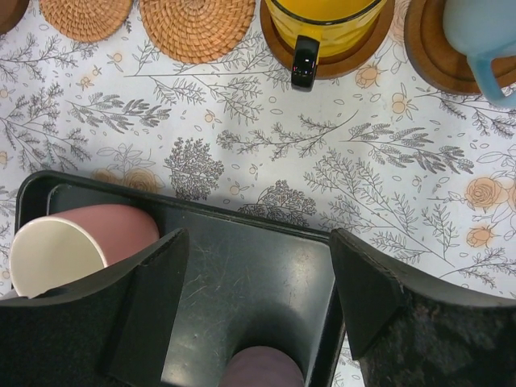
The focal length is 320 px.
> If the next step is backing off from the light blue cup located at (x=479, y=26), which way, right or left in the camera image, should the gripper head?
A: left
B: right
A
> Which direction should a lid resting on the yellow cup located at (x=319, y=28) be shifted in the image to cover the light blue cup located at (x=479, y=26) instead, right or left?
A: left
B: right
B
